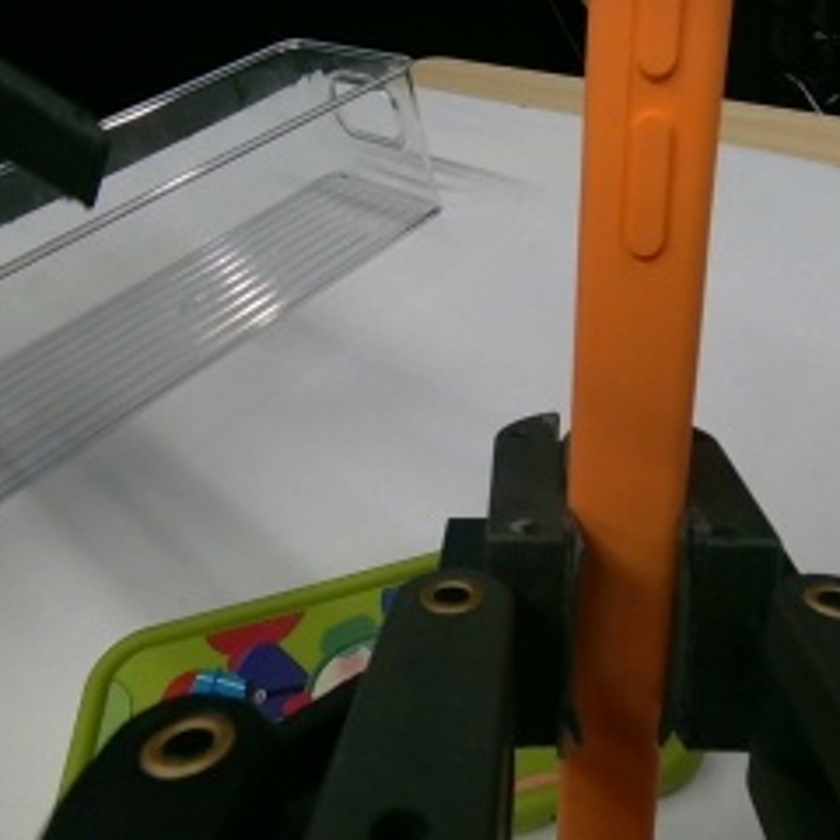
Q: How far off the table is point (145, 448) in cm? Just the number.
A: 0.0
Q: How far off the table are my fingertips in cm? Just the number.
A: 9.8
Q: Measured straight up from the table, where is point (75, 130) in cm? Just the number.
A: 11.8
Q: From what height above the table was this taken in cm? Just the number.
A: 18.0
